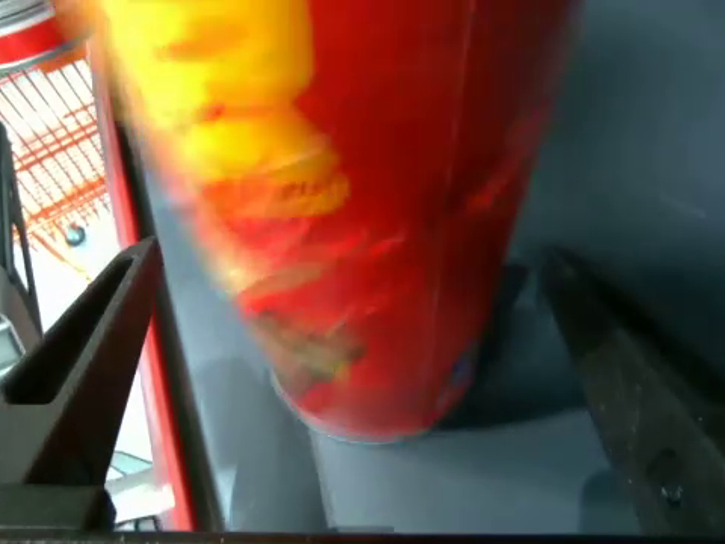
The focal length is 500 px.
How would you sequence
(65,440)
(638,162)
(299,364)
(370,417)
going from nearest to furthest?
1. (65,440)
2. (299,364)
3. (370,417)
4. (638,162)

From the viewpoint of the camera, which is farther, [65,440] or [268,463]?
[268,463]

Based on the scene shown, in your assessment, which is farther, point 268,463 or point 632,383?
point 268,463

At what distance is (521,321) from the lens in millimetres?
173

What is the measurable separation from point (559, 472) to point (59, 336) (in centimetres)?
13.5

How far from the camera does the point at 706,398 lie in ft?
0.265

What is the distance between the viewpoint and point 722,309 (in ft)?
0.563

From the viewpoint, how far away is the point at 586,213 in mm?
195

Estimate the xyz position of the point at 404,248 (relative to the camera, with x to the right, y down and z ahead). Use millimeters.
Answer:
(6, -3, 73)

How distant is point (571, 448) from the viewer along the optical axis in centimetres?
15.0

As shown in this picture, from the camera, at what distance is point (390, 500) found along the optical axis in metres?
0.143

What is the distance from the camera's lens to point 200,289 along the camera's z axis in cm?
18.4

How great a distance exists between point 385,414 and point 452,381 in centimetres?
1.9

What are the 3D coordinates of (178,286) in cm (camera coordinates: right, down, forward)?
(-7.1, 0.6, 18.6)

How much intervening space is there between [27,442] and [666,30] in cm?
29.7

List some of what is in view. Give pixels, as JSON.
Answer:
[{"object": "orange wire cart", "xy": [50, 136]}]

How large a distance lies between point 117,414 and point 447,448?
97mm

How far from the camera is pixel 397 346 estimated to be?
0.318 ft
